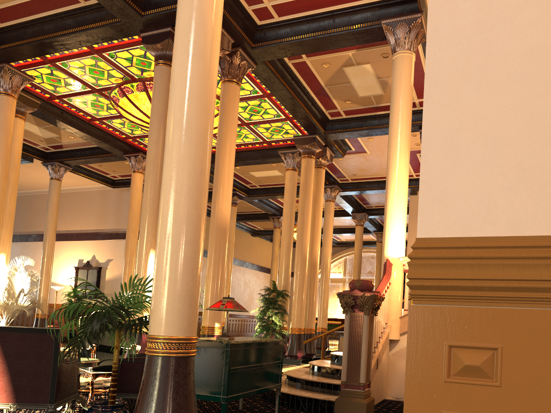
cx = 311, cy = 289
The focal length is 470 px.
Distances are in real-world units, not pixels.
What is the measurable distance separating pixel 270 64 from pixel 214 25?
19.2ft

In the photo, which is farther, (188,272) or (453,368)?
(188,272)

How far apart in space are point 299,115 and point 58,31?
16.5 feet

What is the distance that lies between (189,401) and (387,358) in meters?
4.18

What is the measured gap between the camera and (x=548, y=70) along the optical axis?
4.36ft

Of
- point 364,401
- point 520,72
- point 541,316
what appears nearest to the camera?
point 541,316

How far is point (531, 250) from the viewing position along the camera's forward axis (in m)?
1.29

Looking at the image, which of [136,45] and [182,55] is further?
[136,45]

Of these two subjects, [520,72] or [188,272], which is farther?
[188,272]

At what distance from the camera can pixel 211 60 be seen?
3.57 m

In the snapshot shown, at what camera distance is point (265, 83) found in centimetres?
957

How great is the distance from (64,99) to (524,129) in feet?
42.0

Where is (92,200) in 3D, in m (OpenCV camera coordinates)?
(-9.20, -3.71, 19.50)

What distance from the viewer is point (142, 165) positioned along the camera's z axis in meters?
14.2

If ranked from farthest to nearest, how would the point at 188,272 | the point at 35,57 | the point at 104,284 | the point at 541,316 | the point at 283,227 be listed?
the point at 104,284 > the point at 283,227 > the point at 35,57 > the point at 188,272 > the point at 541,316

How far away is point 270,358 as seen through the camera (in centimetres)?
516

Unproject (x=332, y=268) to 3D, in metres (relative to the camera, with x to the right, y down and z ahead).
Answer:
(1.25, -1.38, 29.77)

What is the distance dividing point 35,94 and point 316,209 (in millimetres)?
7353

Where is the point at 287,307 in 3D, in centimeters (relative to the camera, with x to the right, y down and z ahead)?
(-68, 50, 1303)

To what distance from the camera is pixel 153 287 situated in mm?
3447

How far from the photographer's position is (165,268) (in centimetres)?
339

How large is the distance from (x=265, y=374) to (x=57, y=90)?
32.2ft

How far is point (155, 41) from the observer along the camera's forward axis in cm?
792
